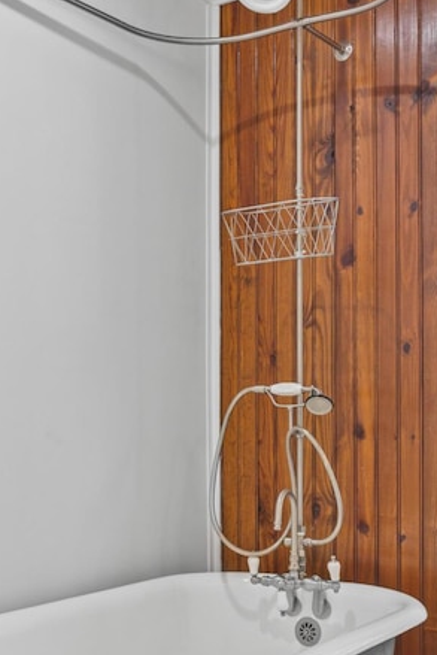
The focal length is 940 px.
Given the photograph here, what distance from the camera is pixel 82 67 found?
2.69 meters

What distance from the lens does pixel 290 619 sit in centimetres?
248

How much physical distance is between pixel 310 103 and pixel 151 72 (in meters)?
0.50

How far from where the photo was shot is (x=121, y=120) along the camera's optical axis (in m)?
2.83

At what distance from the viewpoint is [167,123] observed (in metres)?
3.03

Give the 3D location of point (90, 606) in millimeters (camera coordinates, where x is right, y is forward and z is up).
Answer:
(-326, 2326, -709)

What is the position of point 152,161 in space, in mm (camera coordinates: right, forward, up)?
(-204, 2948, 503)

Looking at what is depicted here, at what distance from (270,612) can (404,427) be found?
2.17ft

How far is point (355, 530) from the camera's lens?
110 inches

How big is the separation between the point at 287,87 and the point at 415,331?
3.00 ft

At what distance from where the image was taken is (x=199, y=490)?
3.05 meters

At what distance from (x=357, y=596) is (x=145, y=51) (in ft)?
5.67

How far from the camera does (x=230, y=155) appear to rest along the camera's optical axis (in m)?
3.19

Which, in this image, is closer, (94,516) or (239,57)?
(94,516)

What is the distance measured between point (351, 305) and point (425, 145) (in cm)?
50

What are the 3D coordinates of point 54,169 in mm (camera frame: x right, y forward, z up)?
(-442, 2563, 420)

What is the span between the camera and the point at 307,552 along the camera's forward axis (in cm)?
288

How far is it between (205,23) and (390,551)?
183 cm

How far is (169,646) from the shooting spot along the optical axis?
2524 mm

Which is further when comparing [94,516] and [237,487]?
[237,487]
